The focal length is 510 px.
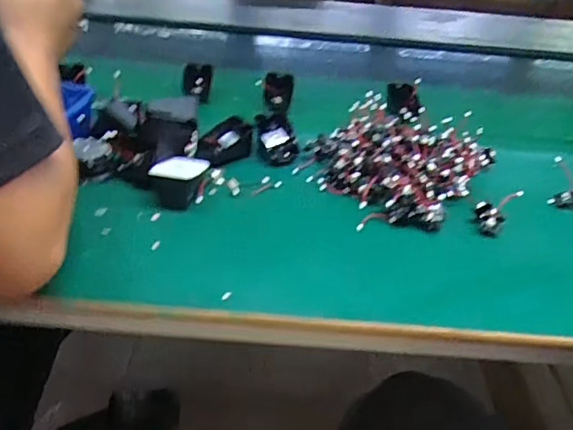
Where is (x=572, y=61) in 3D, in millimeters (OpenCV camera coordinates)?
(599, -321, 1076)

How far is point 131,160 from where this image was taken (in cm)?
55.0

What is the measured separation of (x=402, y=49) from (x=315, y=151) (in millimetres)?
490

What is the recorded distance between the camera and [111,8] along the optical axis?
5.157ft

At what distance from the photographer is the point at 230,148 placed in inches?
23.35

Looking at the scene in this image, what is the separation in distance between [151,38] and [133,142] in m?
0.495

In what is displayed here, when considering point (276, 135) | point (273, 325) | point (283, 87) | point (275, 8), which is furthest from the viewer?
point (275, 8)

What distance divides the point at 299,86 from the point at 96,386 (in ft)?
2.299

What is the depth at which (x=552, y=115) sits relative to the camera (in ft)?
3.250

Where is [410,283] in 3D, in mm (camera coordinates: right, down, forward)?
(162, 89, 674)

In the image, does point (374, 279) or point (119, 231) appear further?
point (374, 279)

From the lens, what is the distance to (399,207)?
52.7 cm

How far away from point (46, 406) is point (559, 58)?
1.250 metres

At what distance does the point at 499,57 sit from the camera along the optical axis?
1.040m

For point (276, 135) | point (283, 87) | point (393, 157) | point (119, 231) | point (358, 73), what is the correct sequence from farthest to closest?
point (358, 73) → point (283, 87) → point (276, 135) → point (393, 157) → point (119, 231)

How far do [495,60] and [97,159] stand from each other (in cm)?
82.3

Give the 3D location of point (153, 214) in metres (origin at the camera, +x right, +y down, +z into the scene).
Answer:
(-0.129, 0.000, 0.501)

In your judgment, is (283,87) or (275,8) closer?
(283,87)

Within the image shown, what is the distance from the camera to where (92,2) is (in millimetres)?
1575

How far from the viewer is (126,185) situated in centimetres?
53.7

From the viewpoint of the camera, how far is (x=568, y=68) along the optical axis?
1065mm

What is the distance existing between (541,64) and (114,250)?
0.962m

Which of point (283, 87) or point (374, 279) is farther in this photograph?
point (283, 87)
